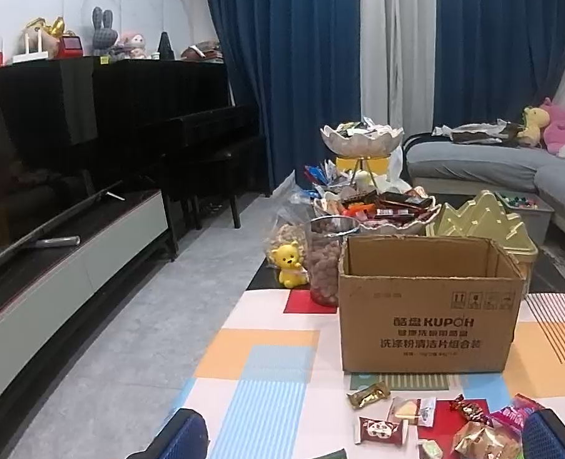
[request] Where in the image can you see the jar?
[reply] (326, 262)
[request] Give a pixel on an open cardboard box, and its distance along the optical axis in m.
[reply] (428, 309), 0.435 metres
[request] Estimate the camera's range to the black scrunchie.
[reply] I can't answer that: there isn't a black scrunchie in the photo.
